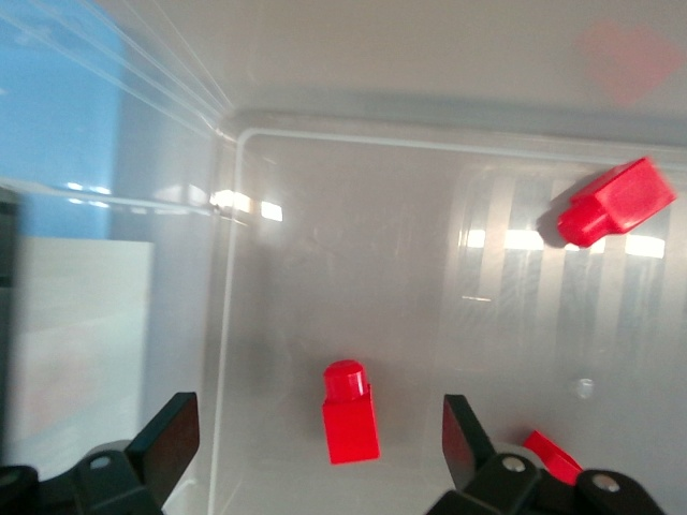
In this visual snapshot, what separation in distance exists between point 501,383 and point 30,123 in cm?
37.4

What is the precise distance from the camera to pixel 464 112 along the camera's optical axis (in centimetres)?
25.7

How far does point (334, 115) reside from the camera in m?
0.275

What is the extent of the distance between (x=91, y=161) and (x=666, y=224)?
15.38 inches

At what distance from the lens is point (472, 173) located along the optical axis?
0.275 metres

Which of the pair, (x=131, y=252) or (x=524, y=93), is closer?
(x=524, y=93)

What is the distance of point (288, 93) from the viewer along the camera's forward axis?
27.3 cm

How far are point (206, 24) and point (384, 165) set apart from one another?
0.503ft

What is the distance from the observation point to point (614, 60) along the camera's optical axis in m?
0.243

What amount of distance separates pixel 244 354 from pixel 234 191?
11.3cm

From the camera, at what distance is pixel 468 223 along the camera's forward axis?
0.277m

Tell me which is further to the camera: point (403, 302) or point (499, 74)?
point (403, 302)

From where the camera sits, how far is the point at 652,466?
276 mm

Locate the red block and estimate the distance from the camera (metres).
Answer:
(350, 413), 0.251 metres

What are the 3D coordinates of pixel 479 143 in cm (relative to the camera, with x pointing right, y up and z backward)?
(8.7, 7.8, -27.3)

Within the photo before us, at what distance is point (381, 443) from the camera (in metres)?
0.286

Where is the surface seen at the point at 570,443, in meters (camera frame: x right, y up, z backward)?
(0.151, -0.123, -0.279)

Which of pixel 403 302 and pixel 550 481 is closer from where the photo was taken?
pixel 550 481
